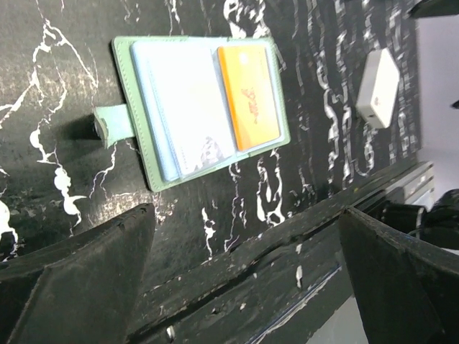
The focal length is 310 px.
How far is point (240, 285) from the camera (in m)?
0.29
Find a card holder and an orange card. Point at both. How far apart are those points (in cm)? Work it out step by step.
Card holder: at (161, 168), depth ≈ 21.9 cm
Orange card: at (244, 65), depth ≈ 26.8 cm
Difference in the image plane ≈ 10.7 cm
Depth difference = 26.8 - 21.9 = 4.9 cm
Straight-line distance = √(difference in the image plane² + depth difference²) = √(10.7² + 4.9²) = 11.8 cm
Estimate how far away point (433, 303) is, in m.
0.07
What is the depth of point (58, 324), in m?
0.08
